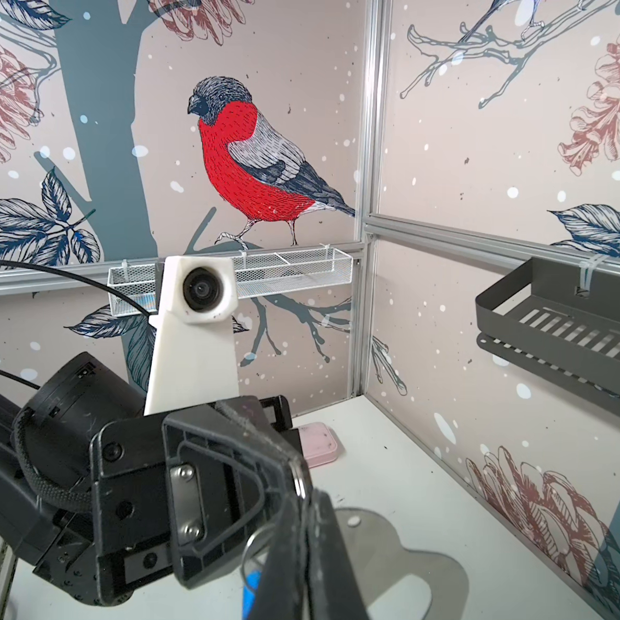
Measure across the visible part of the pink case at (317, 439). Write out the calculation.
Actual size ≈ 8.3 cm
Opposite edges: (312, 423), (324, 463)
Size in pixels = sqrt((324 - 312)^2 + (463 - 423)^2) = 42 px
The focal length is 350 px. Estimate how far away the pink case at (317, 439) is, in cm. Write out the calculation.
Distance = focal length * actual size / size in pixels = 350 * 8.3 / 42 = 69.2 cm
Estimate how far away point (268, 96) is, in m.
0.662
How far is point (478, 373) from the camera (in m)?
0.643
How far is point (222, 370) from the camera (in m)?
0.186
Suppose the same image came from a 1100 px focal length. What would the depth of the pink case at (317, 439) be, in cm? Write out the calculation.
Distance = focal length * actual size / size in pixels = 1100 * 8.3 / 42 = 217.4 cm
